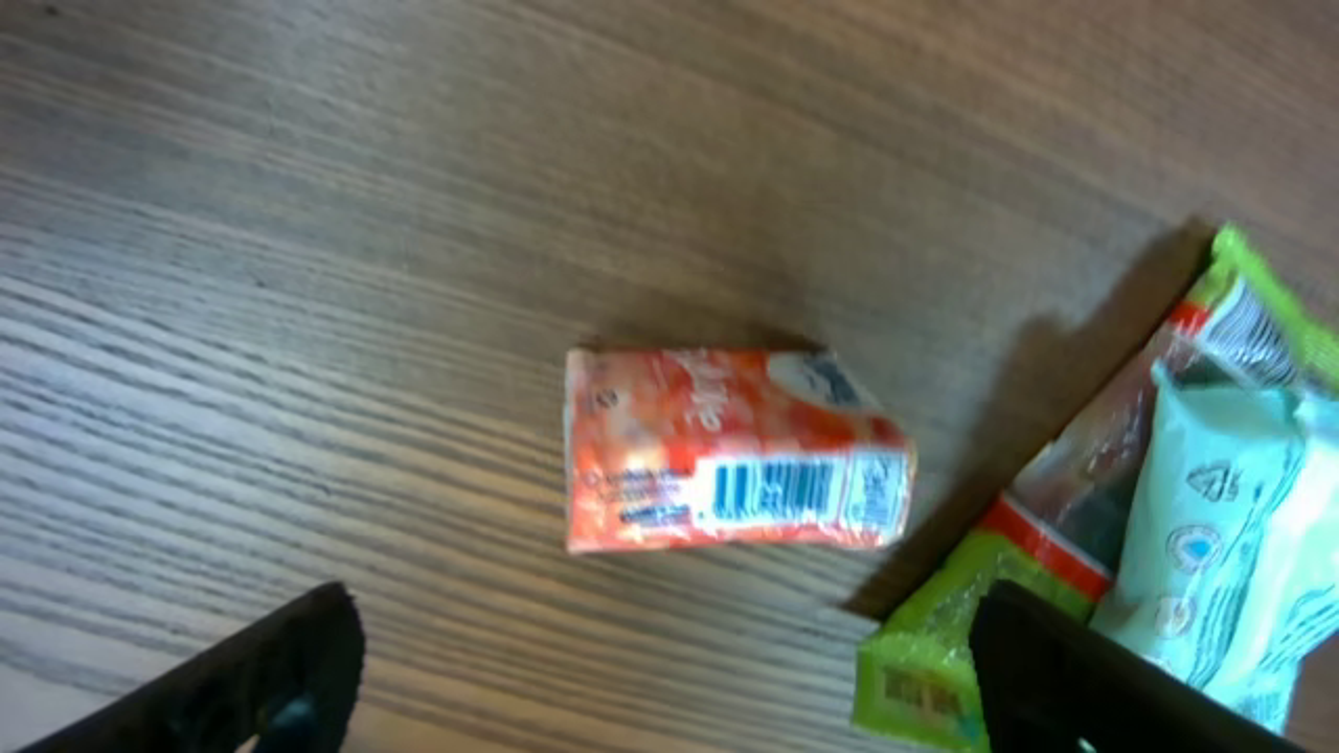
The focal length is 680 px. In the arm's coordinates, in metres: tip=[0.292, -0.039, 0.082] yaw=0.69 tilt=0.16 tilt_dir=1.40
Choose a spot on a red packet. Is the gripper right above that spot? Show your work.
Red packet: pixel (737, 448)
Spot straight below the gripper: (640, 484)
Offset right in the image ≈ 0.018 m
Offset up in the image ≈ 0.006 m
Image right, in the arm's axes = (cos(yaw), sin(yaw)) = (cos(0.69), sin(0.69)) = (0.771, 0.637)
Image up, in the arm's axes = (-sin(yaw), cos(yaw)) = (-0.637, 0.771)
Move = offset right × image right + offset up × image up = 0.018 × (0.771, 0.637) + 0.006 × (-0.637, 0.771) = (0.010, 0.016) m
Target = tip + move = (0.292, -0.039) + (0.010, 0.016) = (0.302, -0.023) m
Distance to move = √(0.010² + 0.016²) = 0.019 m
Lined up (within 0.02 m)? 0.019 < 0.02, so yes
